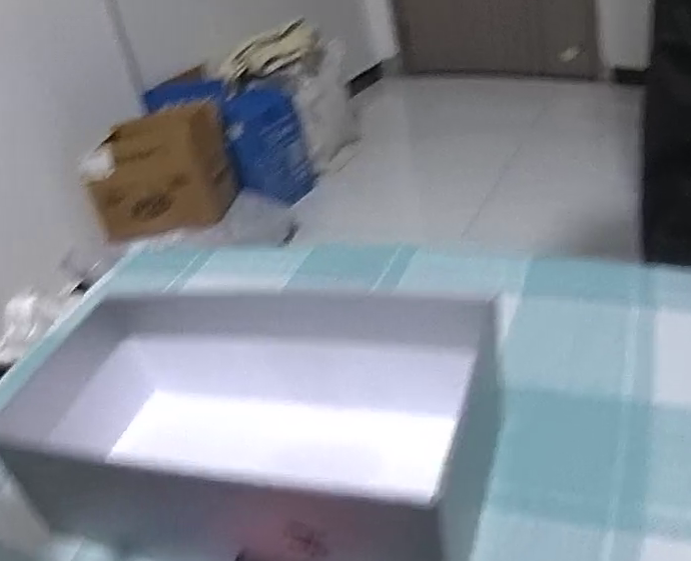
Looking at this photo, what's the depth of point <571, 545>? The camera is 7.4 inches from point <571, 545>.
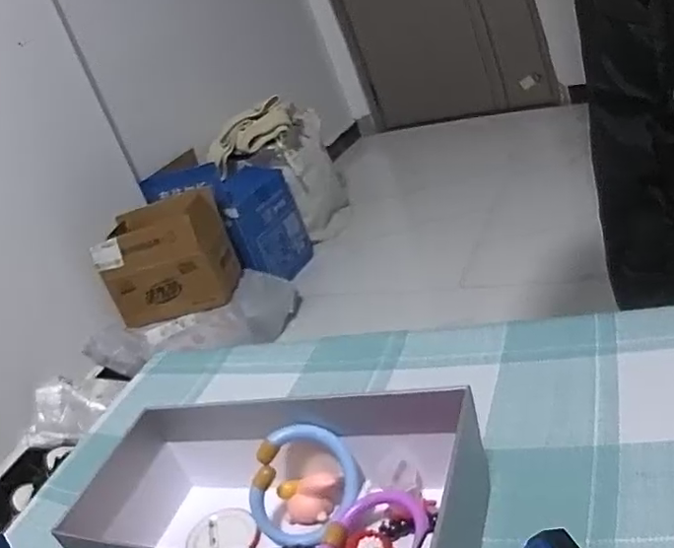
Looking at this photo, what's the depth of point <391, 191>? The camera is 78.7 inches from point <391, 191>.
